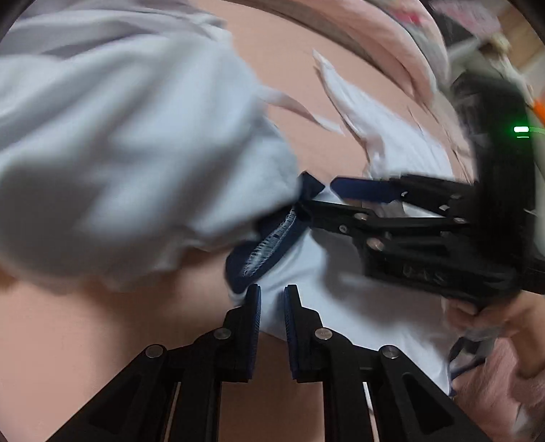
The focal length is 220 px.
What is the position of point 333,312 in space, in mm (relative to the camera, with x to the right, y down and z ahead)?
(41, 60, 135)

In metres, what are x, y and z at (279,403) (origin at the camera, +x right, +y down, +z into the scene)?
(0.004, 0.105, 0.096)

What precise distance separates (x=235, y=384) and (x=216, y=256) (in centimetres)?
7.3

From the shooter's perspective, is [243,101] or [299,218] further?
[299,218]

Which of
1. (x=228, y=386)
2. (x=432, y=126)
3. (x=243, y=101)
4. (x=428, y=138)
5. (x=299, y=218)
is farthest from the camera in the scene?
(x=432, y=126)

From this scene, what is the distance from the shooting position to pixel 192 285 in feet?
0.35

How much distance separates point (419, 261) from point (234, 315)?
7.9cm

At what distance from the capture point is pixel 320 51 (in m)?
0.36

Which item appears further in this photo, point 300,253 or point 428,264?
point 300,253

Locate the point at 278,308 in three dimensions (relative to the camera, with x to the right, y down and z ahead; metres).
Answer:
(0.004, 0.050, 0.121)

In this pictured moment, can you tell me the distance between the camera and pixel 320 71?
0.29 metres

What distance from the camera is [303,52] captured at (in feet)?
1.03

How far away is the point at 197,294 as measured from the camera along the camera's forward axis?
10.7 cm

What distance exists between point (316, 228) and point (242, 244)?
2.26 inches

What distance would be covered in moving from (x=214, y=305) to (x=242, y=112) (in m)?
0.09

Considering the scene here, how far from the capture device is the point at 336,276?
0.472ft

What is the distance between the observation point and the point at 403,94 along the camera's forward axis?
52.4 cm

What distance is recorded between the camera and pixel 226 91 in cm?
5.9

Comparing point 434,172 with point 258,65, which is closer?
point 258,65

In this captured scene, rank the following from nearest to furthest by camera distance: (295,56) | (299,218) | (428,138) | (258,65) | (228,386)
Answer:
(228,386) < (299,218) < (258,65) < (295,56) < (428,138)

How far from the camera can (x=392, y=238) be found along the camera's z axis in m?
0.09

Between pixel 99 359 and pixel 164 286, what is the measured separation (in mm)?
57
